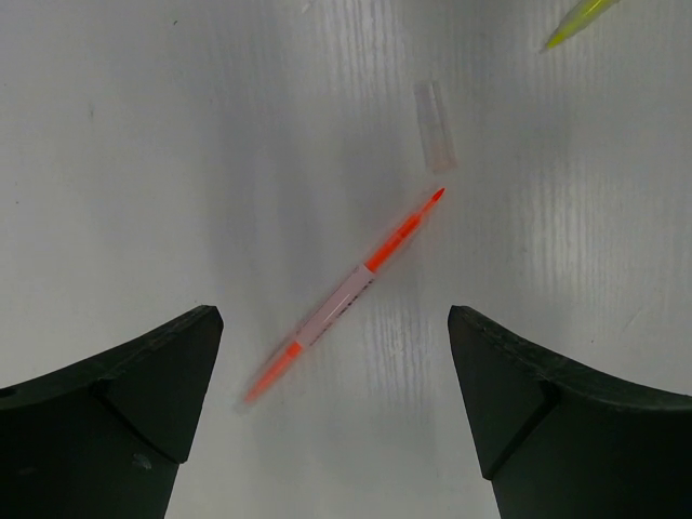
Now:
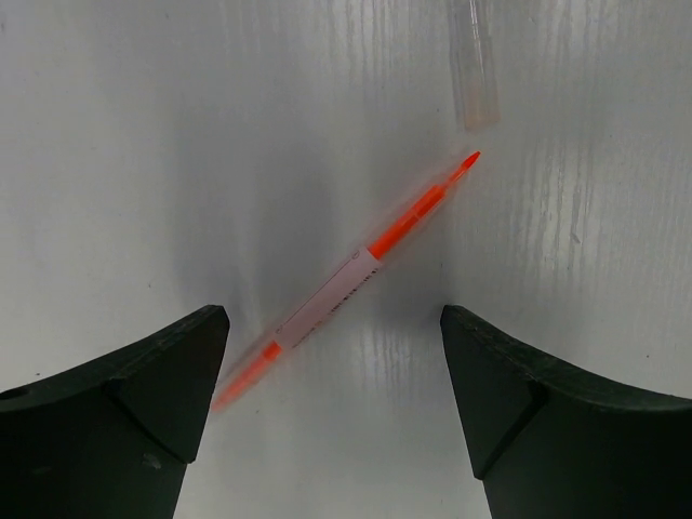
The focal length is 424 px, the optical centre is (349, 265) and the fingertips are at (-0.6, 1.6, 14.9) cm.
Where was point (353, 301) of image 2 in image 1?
[356, 305]
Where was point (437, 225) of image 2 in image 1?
[416, 244]
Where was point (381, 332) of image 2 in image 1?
[380, 330]
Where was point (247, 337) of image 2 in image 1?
[273, 338]
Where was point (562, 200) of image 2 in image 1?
[511, 221]
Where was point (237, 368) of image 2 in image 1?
[266, 364]
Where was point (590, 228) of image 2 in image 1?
[535, 241]
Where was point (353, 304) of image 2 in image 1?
[355, 308]
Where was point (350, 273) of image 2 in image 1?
[352, 283]
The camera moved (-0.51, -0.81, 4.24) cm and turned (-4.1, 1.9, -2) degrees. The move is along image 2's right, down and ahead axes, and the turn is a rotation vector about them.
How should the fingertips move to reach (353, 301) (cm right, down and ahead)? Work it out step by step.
In image 1: (356, 305)
Lens distortion: small
With the camera's turn undone = (356, 305) rotated by (4.1, -1.9, 2) degrees = (341, 275)
Parallax in y = 275 - 301 = -26 px
Pixels from centre = 275 - 265 = 10 px
Depth = (focal length · move down - pixels from centre · move ahead) / parallax = (424 · (-0.81) - 10 · 4.24) / (-26) = (-343.44 - 42.4) / (-26) = -385.84 / (-26) = 14.8 cm
Right of the camera = (x - centre x) · depth / focal length = (353 - 349) · 14.8 / 424 = 0.1 cm
Down from the camera = (y - centre y) · depth / focal length = (301 - 265) · 14.8 / 424 = 1.3 cm
Offset = (right, down, depth) - fingertips = (0.1, 1.3, 14.8) - (-0.6, 1.6, 14.9) = (0.7, -0.3, -0.1) cm
Between the fingers? yes
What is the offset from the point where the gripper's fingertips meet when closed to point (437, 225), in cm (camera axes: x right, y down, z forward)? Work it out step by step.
In image 1: (416, 244)
Lens distortion: small
With the camera's turn undone = (416, 244) rotated by (4.1, -1.9, 2) degrees = (403, 216)
Parallax in x = 403 - 437 = -34 px
Pixels from centre = 403 - 349 = 54 px
Depth = (focal length · move right - pixels from centre · move ahead) / parallax = (424 · (-0.51) - 54 · 4.24) / (-34) = (-216.24 - 228.96) / (-34) = -445.2 / (-34) = 13.1 cm
Right of the camera = (x - centre x) · depth / focal length = (437 - 349) · 13.1 / 424 = 2.7 cm
Down from the camera = (y - centre y) · depth / focal length = (225 - 265) · 13.1 / 424 = -1.2 cm
Offset = (right, down, depth) - fingertips = (2.7, -1.2, 13.1) - (-0.6, 1.6, 14.9) = (3.3, -2.8, -1.8) cm
Between the fingers? no
